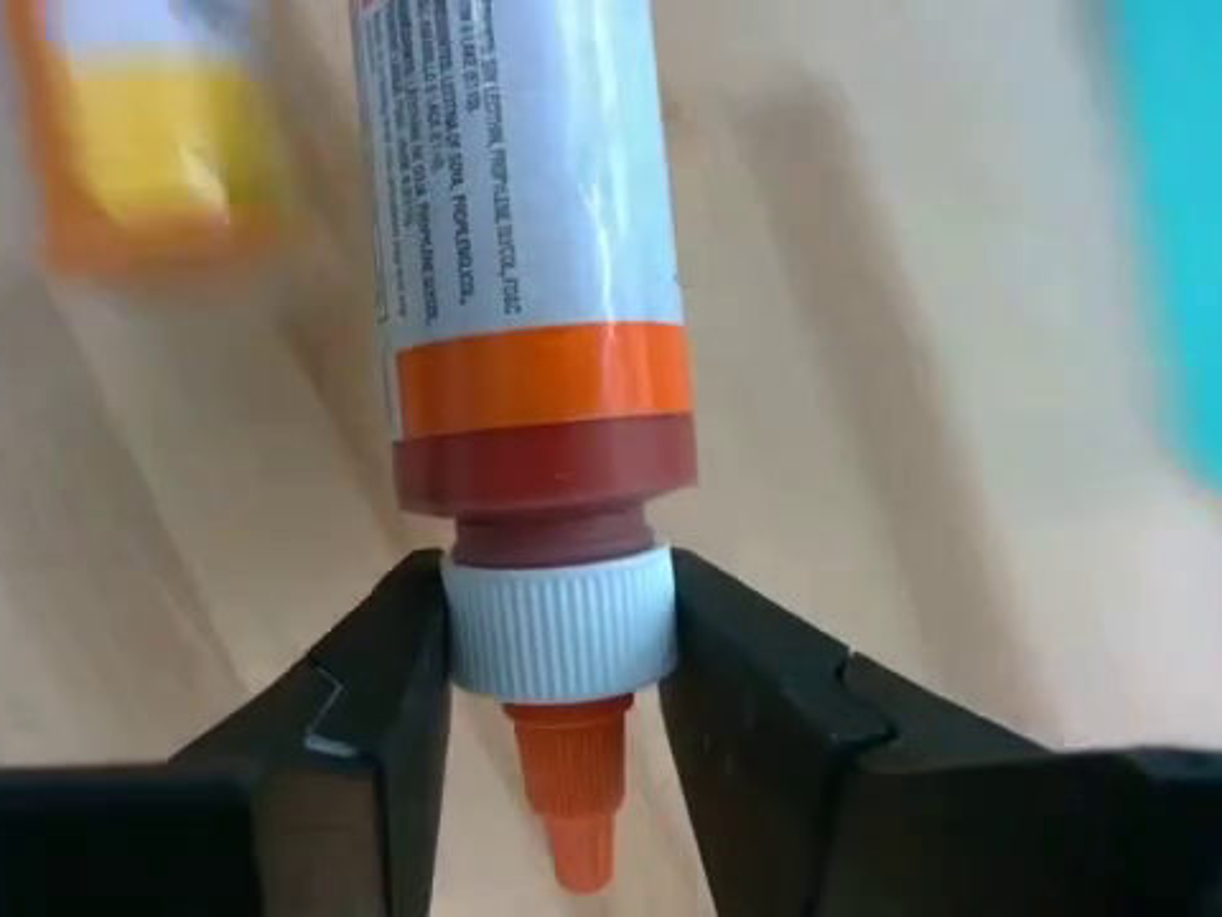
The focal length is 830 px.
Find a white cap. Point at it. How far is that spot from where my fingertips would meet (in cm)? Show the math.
Where the fingertips would meet: pixel (572, 598), depth ~ 10.9 cm
White cap: pixel (558, 627), depth ~ 9.0 cm
Ahead = object depth - fingertip depth = 9.0 - 10.9 = -1.9 cm
Right of the fingertips ~ -0.3 cm
Down from the fingertips ~ 0.0 cm
Distance = sqrt(ahead**2 + right**2 + down**2) = sqrt((-1.9)**2 + (-0.3)**2 + 0.0**2) = 1.9 cm
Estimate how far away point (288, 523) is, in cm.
14.1
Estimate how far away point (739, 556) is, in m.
0.151
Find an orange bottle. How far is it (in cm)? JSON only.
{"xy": [156, 161], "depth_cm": 10.7}
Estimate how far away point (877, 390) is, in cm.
15.0
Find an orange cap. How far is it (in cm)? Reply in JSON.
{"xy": [571, 734], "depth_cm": 9.4}
